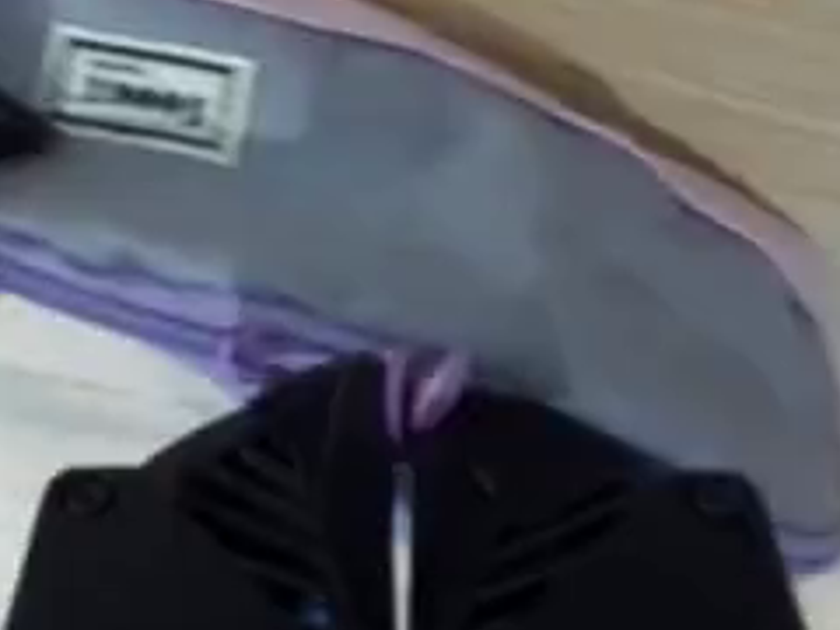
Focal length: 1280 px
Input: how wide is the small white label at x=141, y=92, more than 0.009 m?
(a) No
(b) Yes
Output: b
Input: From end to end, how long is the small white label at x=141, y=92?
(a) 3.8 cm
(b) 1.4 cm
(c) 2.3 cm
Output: a
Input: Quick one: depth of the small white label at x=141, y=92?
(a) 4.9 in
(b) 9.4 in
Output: b
